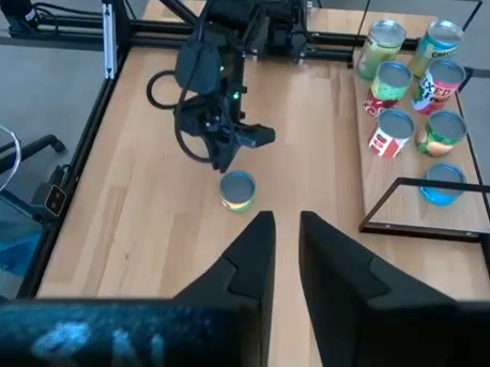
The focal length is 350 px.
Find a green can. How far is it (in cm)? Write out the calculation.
Pixel: (383, 42)
Edges: (364, 44), (395, 56)
Size in the image = √((395 - 364)² + (56 - 44)²) = 33 px
True size ≈ 6.1 cm
Depth = focal length · true size / size in the image = 350 · 6.1 / 33 = 64.7 cm
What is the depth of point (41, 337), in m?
0.034
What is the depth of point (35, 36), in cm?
82.1
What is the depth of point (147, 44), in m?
0.823
